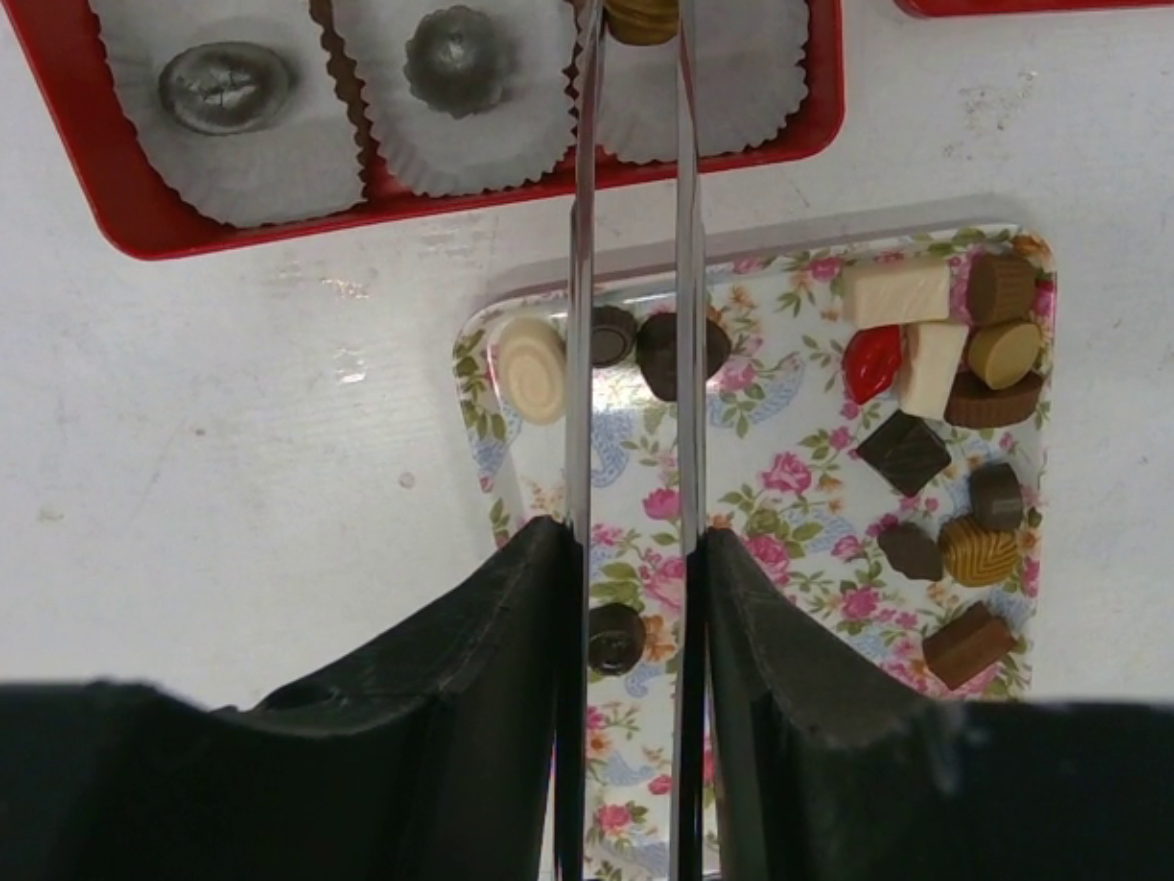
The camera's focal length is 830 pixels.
Prompt: Could you figure out which of the red box at pixel (150, 225) and the dark chocolate at pixel (902, 452) is farther away?
Response: dark chocolate

Prompt: the dark chocolate at pixel (902, 452), width
Measure in m. Round it. Leave out the unit.
Response: 0.03

Prompt: dist the floral tray at pixel (795, 490) to the dark chocolate at pixel (902, 452), in m? Round it. Leave out the unit.
Response: 0.05

